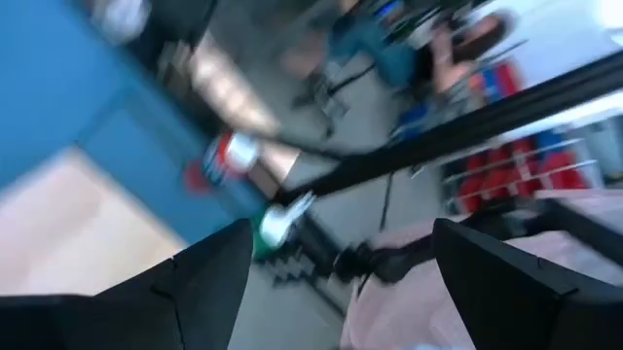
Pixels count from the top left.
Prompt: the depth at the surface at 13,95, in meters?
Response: 0.376 m

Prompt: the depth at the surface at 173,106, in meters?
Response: 0.553 m

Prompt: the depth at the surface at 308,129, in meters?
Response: 2.142 m

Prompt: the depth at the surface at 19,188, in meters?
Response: 0.321 m

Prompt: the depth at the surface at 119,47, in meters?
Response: 0.504 m

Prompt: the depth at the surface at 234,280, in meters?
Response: 0.087 m

